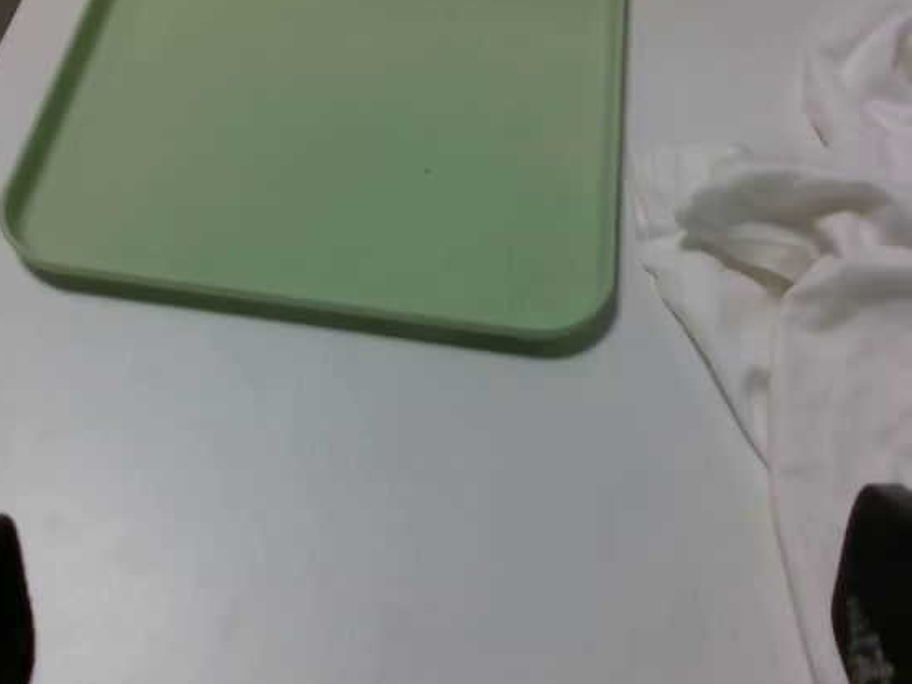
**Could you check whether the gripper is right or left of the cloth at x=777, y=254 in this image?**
left

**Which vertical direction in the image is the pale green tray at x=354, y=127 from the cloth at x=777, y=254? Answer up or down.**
up

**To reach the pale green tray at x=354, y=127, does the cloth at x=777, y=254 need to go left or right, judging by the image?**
left

